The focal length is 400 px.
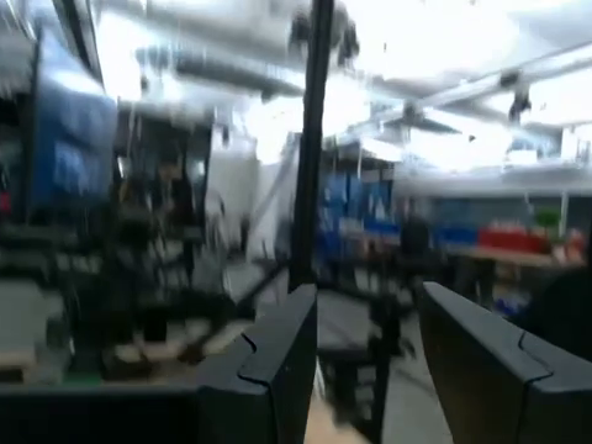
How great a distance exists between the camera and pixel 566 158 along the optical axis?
379.4 cm

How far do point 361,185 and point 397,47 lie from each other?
1.630m

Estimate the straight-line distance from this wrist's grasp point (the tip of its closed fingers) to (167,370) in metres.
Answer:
0.695

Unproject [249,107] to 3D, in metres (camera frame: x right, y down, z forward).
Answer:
(-0.493, -1.237, 4.394)

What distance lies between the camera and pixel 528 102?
3810 mm

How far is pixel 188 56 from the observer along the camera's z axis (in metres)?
3.969

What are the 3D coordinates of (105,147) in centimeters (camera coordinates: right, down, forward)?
(-68.3, -26.9, 149.3)

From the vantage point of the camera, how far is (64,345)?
2.192ft

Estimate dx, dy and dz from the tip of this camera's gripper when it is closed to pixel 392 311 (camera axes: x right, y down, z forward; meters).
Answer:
(0.200, 0.182, 0.776)

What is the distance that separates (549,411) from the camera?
5.0 centimetres

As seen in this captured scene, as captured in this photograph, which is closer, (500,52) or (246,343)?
(246,343)

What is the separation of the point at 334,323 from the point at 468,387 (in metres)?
4.085

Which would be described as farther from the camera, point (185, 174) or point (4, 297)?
point (185, 174)

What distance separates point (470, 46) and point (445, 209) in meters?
1.742

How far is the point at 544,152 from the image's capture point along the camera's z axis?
3946 mm

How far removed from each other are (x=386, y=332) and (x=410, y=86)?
3.812 metres

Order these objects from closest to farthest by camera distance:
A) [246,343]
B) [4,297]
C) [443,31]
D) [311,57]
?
1. [246,343]
2. [311,57]
3. [4,297]
4. [443,31]

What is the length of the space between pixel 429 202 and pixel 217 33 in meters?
2.835

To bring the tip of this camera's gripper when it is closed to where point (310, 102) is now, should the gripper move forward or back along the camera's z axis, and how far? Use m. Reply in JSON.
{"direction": "forward", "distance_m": 0.665}

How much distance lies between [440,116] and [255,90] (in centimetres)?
208.1

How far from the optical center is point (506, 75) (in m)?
3.595

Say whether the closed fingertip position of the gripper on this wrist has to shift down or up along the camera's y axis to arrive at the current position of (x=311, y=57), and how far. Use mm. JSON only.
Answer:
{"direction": "up", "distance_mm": 340}

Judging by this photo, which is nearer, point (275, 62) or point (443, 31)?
point (443, 31)

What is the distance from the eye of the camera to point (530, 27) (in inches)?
122.80

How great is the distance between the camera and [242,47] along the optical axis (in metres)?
3.898

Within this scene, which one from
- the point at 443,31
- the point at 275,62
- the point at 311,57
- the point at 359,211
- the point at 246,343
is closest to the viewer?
the point at 246,343

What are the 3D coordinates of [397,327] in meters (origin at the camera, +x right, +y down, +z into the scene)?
(0.233, 0.241, 0.893)
